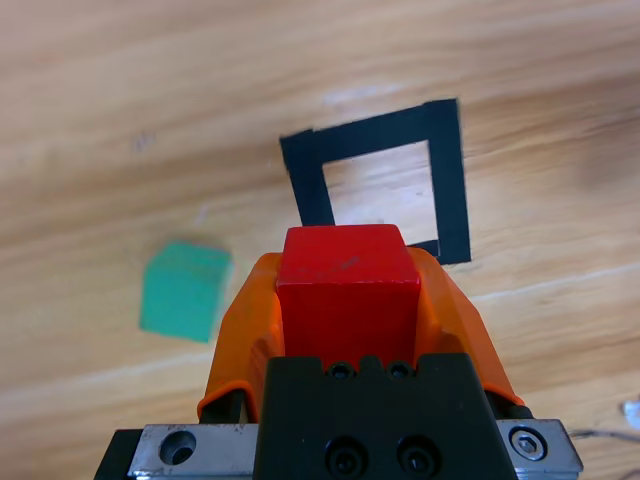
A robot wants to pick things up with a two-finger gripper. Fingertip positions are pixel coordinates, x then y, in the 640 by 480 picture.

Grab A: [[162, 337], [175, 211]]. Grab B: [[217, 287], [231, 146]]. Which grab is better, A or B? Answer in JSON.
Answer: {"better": "A", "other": "finger_hits_object"}

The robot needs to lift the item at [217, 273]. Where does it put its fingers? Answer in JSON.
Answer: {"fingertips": [[141, 272], [244, 294]]}

